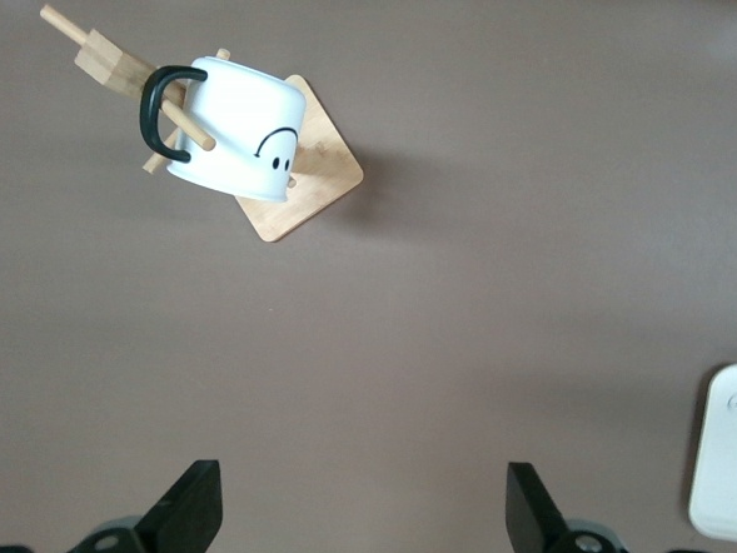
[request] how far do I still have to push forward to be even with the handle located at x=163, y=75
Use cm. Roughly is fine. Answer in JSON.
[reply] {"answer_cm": 17}
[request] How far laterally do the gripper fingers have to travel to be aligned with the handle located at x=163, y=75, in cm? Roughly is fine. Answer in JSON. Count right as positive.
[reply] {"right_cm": -14}
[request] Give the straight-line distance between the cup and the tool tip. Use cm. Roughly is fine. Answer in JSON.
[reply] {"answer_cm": 28}
